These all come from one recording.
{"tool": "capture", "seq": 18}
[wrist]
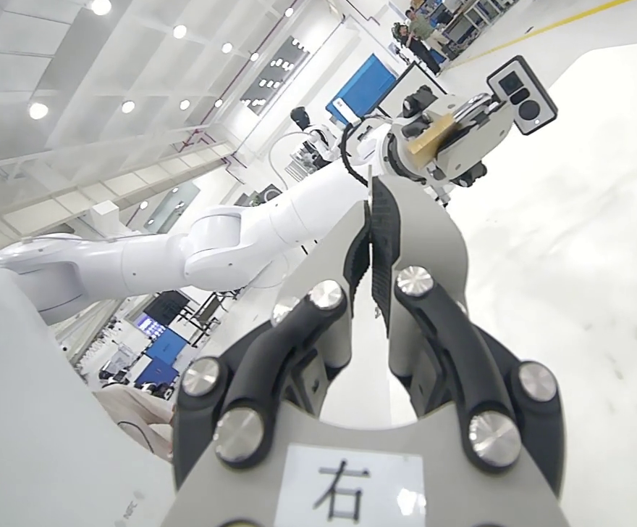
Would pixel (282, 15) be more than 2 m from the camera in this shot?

yes

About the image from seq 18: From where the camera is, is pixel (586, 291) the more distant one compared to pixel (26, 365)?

no

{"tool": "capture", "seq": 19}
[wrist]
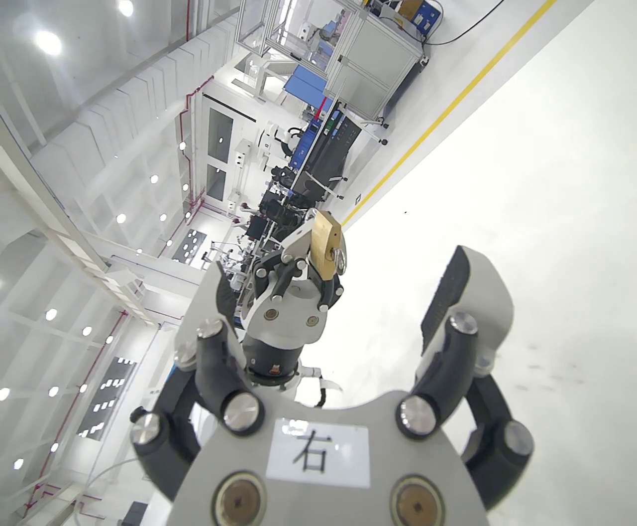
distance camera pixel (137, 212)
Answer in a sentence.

It's 5.955 m away.

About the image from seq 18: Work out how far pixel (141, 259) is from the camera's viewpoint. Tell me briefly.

Roughly 0.534 m.

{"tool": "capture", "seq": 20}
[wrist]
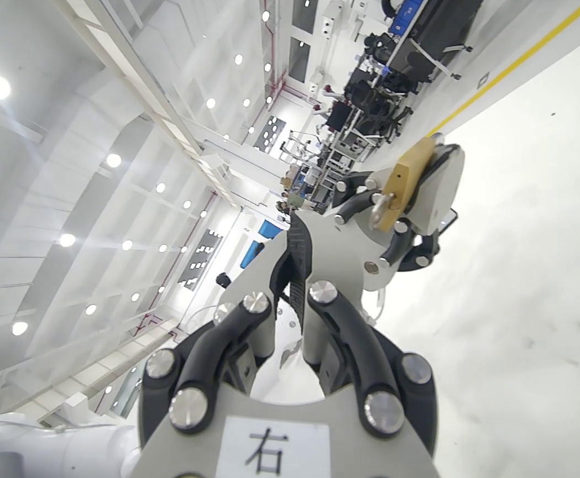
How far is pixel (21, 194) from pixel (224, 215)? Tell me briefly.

About 4.286 m apart.

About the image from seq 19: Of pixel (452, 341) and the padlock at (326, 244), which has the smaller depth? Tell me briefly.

pixel (452, 341)

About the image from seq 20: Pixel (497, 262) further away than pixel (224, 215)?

no

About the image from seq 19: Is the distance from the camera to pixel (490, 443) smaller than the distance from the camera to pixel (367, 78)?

yes

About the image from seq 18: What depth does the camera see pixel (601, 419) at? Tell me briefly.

Approximately 0.237 m.

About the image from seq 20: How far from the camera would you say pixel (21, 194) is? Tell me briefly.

Looks like 2.453 m.

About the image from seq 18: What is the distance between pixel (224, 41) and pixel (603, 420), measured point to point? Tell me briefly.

About 5.792 m apart.

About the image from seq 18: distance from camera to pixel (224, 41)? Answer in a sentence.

The depth is 4.695 m.

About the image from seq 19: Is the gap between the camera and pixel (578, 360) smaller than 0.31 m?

yes

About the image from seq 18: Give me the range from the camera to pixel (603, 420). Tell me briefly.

0.235 m.

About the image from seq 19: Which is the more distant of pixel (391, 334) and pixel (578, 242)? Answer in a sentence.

Pixel (391, 334) sits farther back.

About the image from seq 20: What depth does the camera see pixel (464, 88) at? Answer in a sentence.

It's 2.368 m away.

